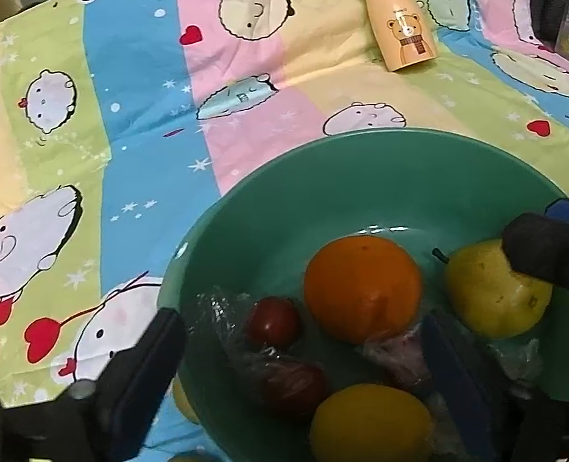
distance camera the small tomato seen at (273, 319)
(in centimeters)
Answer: 20.3 centimeters.
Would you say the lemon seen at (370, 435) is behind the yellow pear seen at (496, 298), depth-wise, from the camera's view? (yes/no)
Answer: No.
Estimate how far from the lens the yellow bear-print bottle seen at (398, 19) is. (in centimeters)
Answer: 37.3 centimeters.
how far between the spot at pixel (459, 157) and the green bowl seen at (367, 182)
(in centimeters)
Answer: 6.0 centimeters.
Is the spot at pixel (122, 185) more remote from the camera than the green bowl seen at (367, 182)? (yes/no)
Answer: Yes.
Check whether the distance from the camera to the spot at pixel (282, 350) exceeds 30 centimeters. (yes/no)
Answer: No.
